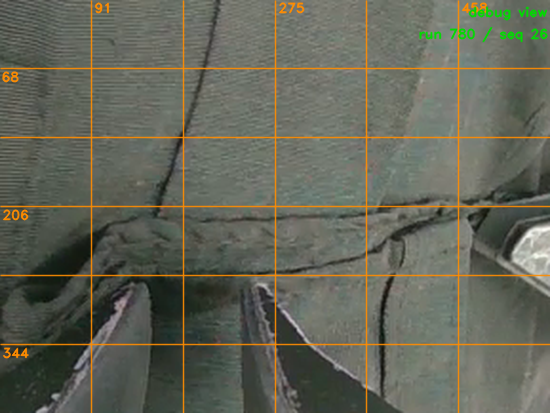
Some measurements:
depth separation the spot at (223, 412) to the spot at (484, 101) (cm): 5.5
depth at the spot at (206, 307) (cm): 14.8
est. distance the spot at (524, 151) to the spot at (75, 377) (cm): 17.8
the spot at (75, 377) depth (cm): 9.3
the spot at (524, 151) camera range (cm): 23.5
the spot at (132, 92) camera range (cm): 12.7
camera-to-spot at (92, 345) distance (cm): 10.5
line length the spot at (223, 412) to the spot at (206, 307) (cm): 2.4
